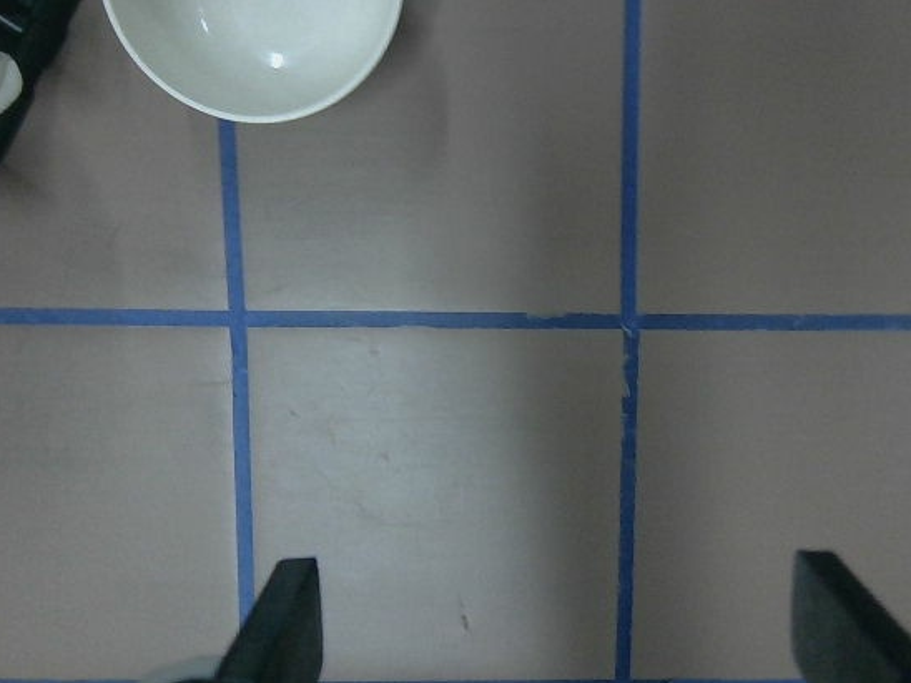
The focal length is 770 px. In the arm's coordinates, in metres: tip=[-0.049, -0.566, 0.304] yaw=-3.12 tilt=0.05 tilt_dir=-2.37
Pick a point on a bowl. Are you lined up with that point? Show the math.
Bowl: pixel (251, 0)
Spot straight below the gripper: (497, 348)
Gap right in the image ≈ -0.137 m
Gap up in the image ≈ 0.207 m
Image right, in the arm's axes = (cos(yaw), sin(yaw)) = (cos(-3.12), sin(-3.12)) = (-1.000, -0.022)
Image up, in the arm's axes = (-sin(yaw), cos(yaw)) = (0.022, -1.000)
Move = gap right * image right + gap up * image up = -0.137 * (-1.000, -0.022) + 0.207 * (0.022, -1.000) = (0.142, -0.204) m
Target = tip + move = (-0.049, -0.566) + (0.142, -0.204) = (0.093, -0.770) m
Distance to move = sqrt(0.142^2 + (-0.204)^2) = 0.249 m
Lined up (within 0.02 m)? 0.249 >= 0.02, so no
